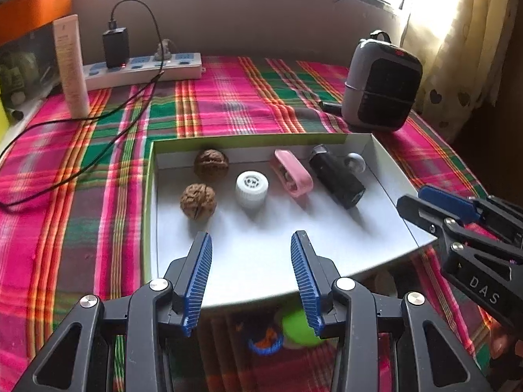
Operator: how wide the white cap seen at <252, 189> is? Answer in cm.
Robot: Close to 2.7 cm.
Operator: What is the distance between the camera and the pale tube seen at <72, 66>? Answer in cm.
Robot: Depth: 22.4 cm.
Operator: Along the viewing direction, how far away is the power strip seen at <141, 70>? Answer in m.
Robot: Roughly 0.345 m from the viewpoint.
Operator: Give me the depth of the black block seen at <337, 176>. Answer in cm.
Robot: Close to 21.5 cm.
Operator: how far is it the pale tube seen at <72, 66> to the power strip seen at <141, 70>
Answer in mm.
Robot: ~134 mm
